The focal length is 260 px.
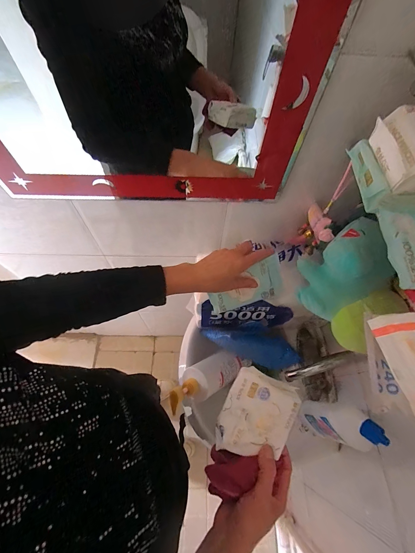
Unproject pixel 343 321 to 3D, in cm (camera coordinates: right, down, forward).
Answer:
(24.6, 8.2, 46.1)

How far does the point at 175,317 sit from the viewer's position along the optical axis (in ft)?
4.608

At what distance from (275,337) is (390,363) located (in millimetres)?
435

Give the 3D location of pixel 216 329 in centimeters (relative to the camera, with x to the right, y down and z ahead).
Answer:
(2.5, 14.2, 67.8)

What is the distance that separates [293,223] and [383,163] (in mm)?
265

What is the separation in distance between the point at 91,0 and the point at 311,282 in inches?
29.26

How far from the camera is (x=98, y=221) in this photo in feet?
1.739

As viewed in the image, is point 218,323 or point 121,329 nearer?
point 218,323

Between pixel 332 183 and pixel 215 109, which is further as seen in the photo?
pixel 215 109

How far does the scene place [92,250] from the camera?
2.097ft

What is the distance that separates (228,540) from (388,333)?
326 millimetres

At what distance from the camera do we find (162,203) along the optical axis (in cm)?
48.5

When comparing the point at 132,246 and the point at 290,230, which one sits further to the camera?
the point at 132,246

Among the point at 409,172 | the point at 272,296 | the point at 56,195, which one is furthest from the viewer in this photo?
the point at 272,296

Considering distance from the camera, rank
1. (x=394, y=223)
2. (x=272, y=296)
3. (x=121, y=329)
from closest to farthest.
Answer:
(x=394, y=223), (x=272, y=296), (x=121, y=329)

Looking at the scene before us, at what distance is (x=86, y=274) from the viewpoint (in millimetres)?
410

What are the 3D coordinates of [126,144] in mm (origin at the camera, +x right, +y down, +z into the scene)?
(-287, -468, 908)

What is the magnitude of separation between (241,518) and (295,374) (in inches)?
9.18

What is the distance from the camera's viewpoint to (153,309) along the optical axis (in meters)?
1.408

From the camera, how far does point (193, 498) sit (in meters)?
1.067

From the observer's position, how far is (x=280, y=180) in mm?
444

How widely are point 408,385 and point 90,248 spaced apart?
64.1 cm

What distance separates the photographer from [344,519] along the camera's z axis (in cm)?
64.0
